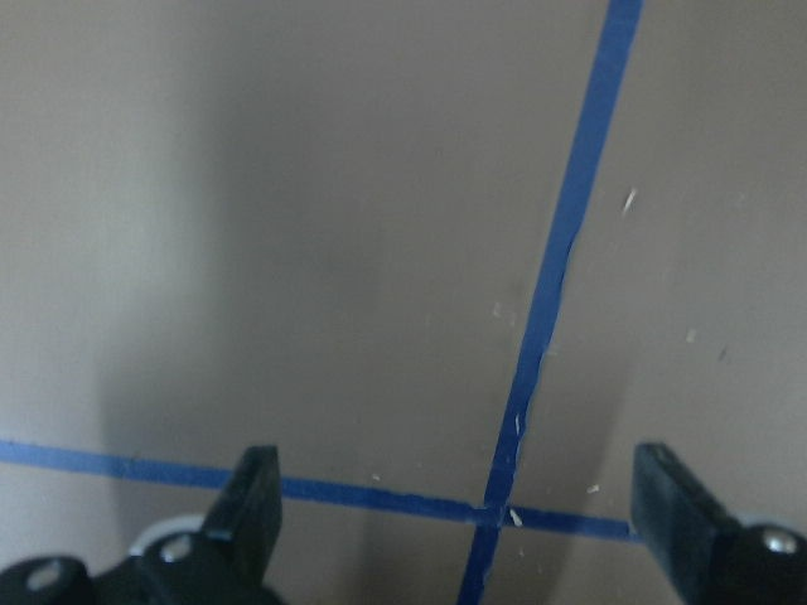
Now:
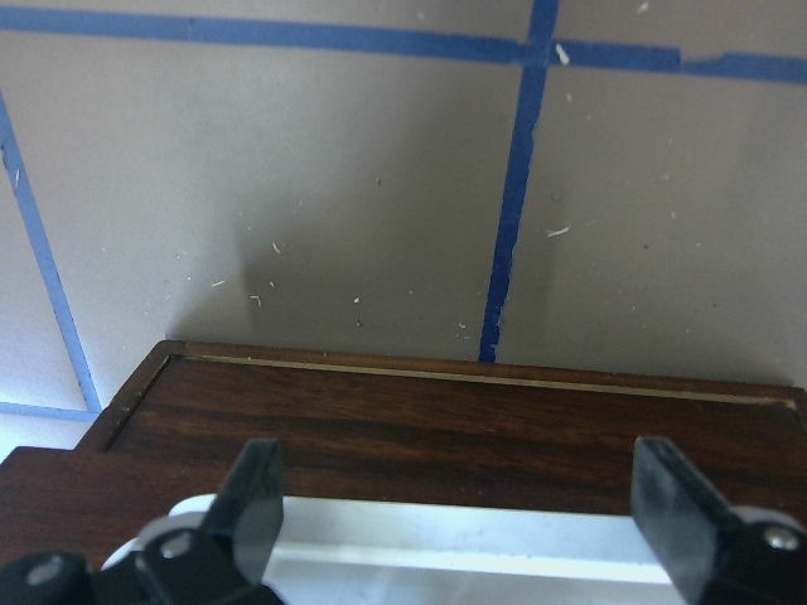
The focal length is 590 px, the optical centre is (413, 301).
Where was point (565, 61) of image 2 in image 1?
[519, 523]
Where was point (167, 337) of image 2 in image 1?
out of view
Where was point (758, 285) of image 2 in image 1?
out of view
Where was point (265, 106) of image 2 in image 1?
hidden
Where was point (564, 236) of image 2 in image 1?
out of view
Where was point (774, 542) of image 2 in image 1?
on the gripper
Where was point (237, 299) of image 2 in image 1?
out of view
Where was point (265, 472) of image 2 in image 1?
on the gripper
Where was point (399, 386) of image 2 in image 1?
out of view
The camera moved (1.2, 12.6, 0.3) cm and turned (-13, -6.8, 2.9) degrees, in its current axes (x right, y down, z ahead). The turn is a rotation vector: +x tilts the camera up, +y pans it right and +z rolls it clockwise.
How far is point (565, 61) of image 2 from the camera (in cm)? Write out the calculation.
In image 1: (519, 523)
Lens distortion: small
Without the rotation = (519, 523) rotated by (13, 6.8, -2.9) degrees = (593, 377)
Disparity in y = 377 − 61 = 316 px
Pixels from centre = 377 − 301 = 76 px
Depth = (focal length × move down − pixels from centre × move ahead) / disparity = (590 × 12.6 − 76 × 0.3) / 316 = (7434 − 22.8) / 316 = 7411.2 / 316 = 23.5 cm
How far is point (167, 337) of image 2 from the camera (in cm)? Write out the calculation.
In image 1: out of view, so can't triangulate
Depth ≈ 33.3 cm
